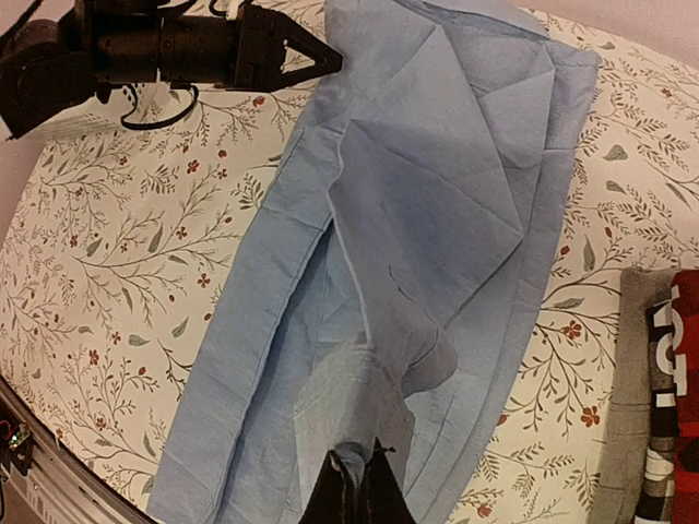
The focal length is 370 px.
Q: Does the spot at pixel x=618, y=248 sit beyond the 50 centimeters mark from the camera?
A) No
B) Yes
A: A
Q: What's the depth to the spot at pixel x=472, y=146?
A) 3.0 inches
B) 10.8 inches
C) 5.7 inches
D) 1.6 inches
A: B
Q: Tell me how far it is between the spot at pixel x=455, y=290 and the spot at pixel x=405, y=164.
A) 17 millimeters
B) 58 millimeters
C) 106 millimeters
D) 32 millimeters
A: C
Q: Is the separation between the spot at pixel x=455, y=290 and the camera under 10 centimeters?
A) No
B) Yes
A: A
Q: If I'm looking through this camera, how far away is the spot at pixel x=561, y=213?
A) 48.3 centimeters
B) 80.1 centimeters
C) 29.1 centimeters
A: C
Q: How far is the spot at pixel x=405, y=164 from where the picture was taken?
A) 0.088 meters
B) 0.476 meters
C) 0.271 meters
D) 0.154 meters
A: C
